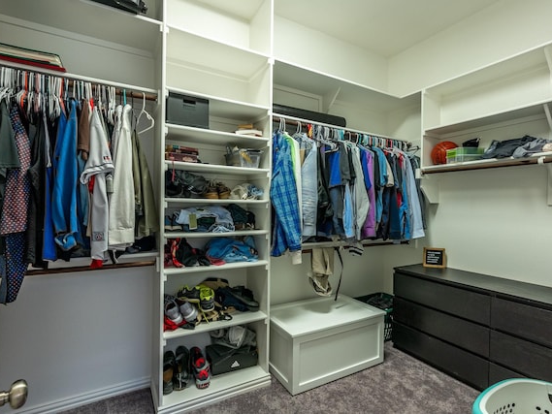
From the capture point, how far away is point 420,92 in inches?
98.8

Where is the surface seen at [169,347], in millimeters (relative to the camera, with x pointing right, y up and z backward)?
(-747, -987, -2005)

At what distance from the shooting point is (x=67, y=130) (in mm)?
1420

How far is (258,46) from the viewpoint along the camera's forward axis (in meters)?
2.13

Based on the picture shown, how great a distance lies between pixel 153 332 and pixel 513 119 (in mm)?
3004

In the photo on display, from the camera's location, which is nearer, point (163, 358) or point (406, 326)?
point (163, 358)

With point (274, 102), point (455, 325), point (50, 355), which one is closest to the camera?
point (50, 355)

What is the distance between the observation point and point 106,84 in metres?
1.62

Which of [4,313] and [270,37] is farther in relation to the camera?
[270,37]

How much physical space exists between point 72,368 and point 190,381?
710 mm

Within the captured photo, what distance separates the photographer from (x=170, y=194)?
5.75 feet

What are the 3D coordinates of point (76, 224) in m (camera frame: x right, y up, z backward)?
(-0.96, -0.08, -1.39)

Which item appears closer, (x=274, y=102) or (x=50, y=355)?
(x=50, y=355)

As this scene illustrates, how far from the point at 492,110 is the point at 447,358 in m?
1.96

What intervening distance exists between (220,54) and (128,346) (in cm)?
206

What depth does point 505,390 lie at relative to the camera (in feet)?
3.43

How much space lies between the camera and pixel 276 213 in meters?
1.91

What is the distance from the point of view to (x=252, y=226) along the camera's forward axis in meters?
2.06

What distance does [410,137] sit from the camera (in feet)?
9.38

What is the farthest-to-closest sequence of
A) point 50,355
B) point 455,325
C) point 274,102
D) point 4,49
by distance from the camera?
1. point 274,102
2. point 455,325
3. point 50,355
4. point 4,49

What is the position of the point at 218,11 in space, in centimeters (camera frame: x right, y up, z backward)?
(-43, 149, -217)

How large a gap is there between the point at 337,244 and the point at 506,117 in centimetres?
157

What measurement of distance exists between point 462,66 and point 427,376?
255cm
